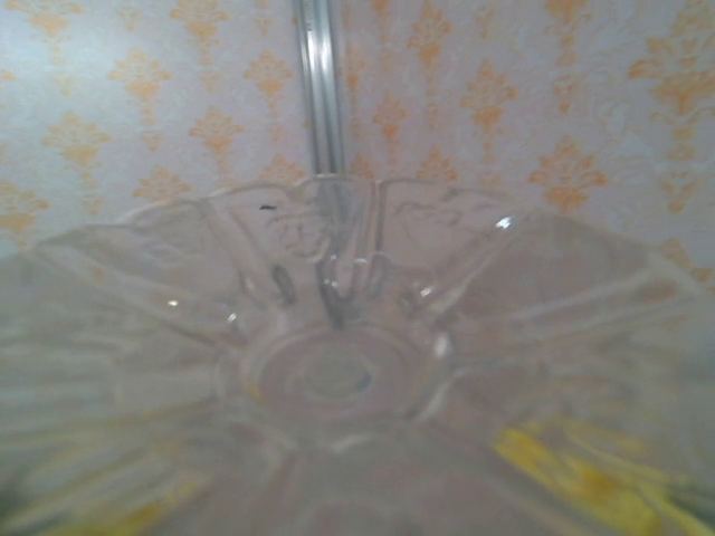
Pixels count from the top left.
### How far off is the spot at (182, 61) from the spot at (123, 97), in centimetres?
7.5

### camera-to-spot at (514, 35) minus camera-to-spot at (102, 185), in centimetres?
-14.6

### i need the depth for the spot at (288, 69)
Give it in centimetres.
53.4

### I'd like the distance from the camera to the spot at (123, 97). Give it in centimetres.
46.6

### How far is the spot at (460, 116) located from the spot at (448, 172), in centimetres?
5.3

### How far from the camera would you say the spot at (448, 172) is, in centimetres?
41.7

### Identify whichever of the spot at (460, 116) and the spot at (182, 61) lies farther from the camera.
spot at (182, 61)

